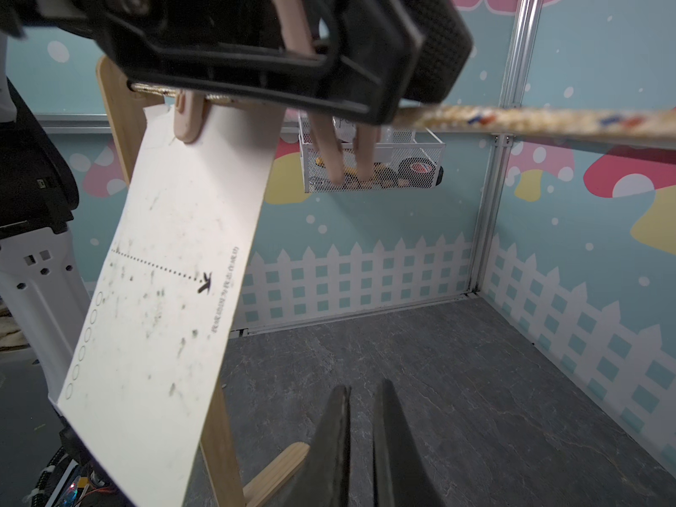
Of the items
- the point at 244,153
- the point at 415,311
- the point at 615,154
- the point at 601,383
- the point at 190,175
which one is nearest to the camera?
the point at 244,153

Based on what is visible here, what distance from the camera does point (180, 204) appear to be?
0.166m

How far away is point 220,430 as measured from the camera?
301mm

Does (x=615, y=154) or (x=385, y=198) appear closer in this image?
(x=615, y=154)

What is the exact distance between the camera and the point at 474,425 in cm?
45.7

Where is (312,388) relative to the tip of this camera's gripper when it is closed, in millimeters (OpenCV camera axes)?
(-53, 182, 434)

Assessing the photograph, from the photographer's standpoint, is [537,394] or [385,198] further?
[385,198]

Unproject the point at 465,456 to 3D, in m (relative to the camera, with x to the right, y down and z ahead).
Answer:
(0.192, 0.282, 0.418)

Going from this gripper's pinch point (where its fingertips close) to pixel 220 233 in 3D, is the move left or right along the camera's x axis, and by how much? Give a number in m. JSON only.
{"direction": "left", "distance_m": 0.066}

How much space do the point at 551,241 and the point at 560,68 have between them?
323mm

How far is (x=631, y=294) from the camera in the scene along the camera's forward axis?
17.62 inches

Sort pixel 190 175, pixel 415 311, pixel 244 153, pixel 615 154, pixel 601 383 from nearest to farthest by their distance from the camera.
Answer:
1. pixel 244 153
2. pixel 190 175
3. pixel 615 154
4. pixel 601 383
5. pixel 415 311

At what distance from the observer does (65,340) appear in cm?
31.1

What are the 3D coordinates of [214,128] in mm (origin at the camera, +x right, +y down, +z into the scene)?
(-64, -61, 152)

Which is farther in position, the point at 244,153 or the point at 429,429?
the point at 429,429

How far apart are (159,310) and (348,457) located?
12.5cm

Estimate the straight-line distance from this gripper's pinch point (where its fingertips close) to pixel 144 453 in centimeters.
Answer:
10.2

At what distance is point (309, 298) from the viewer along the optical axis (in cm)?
75.2

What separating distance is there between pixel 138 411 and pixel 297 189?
0.534m

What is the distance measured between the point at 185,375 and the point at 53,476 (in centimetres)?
48.7

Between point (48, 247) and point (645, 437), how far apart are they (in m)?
0.845

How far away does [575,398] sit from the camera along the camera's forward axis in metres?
0.489

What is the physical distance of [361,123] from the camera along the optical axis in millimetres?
76

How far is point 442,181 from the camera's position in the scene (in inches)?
27.20

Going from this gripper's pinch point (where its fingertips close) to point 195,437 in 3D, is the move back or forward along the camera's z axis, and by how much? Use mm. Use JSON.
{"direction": "forward", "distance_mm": 26}

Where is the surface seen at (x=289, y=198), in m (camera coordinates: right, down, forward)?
(-0.106, -0.116, 0.639)

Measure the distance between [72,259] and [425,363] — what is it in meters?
0.557
